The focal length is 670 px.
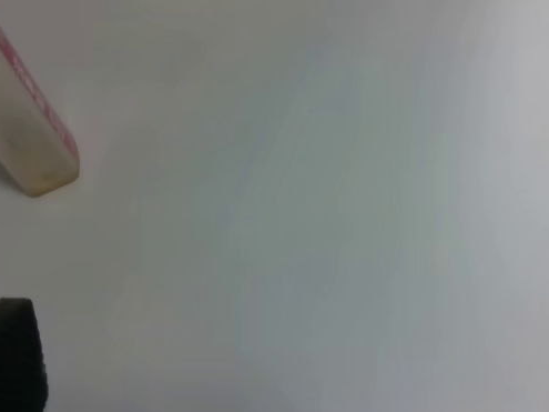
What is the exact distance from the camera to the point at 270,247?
1.296 ft

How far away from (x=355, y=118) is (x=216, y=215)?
0.115m

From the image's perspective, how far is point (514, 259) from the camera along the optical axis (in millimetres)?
368

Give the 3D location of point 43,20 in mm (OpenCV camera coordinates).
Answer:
(-185, -149, 555)

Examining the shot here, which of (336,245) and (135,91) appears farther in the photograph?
(135,91)

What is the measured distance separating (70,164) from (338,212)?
0.173m

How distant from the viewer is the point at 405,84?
1.506 feet

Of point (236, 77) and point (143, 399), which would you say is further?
point (236, 77)

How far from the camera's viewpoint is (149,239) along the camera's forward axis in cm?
41.0

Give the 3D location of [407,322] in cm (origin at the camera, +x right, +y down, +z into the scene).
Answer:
(7.0, 6.1, 35.5)

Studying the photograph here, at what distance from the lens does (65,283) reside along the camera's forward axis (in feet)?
1.312

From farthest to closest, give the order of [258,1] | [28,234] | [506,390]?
1. [258,1]
2. [28,234]
3. [506,390]

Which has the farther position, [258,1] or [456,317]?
[258,1]

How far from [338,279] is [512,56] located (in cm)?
21.2

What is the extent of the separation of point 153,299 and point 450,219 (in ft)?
0.577

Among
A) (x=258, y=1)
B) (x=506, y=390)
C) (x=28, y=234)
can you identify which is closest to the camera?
(x=506, y=390)

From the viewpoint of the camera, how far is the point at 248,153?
1.445ft

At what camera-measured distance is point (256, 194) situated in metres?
0.420

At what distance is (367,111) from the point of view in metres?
0.449

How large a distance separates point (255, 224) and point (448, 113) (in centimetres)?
14.8

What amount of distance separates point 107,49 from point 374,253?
0.274 metres

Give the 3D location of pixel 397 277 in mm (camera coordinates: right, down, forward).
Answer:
(68, 39, 371)

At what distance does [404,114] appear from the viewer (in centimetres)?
44.3
